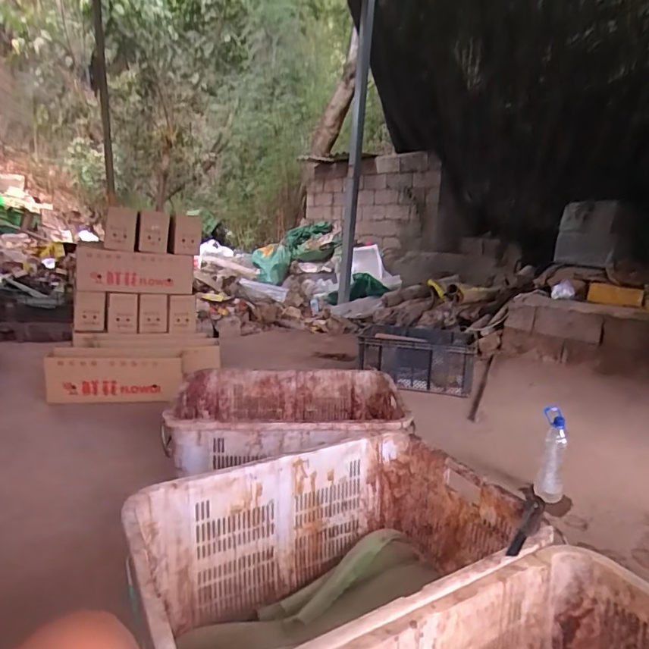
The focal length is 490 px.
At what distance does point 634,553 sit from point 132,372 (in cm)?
202.7

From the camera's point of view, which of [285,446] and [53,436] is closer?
[285,446]

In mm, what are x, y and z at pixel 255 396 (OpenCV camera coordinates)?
(-247, 255, 1741)

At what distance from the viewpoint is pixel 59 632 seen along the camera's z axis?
0.430m

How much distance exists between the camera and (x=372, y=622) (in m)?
0.656

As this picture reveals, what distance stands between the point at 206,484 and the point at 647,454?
1.940 meters

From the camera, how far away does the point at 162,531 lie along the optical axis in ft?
3.143

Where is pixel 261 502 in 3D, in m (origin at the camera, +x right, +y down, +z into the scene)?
(-0.139, 0.391, 1.076)

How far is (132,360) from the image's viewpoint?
223.8 centimetres

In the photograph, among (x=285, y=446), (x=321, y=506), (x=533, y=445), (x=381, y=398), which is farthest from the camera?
(x=533, y=445)

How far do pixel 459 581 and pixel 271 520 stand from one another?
0.493 meters

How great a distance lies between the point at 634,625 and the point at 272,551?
69.9cm

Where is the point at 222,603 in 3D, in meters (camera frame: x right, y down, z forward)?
(-0.225, 0.616, 1.077)

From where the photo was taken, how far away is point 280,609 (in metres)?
1.056

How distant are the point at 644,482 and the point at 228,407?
5.085 ft

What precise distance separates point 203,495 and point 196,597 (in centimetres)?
25.2

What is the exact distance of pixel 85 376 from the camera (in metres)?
2.230

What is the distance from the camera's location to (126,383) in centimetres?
229.1

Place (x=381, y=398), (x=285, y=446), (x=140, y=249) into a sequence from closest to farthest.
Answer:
1. (x=285, y=446)
2. (x=381, y=398)
3. (x=140, y=249)

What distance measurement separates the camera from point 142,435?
6.243 feet

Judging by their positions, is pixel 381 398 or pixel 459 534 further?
pixel 381 398

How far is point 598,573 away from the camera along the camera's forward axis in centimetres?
79.4

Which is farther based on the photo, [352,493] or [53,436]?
[53,436]
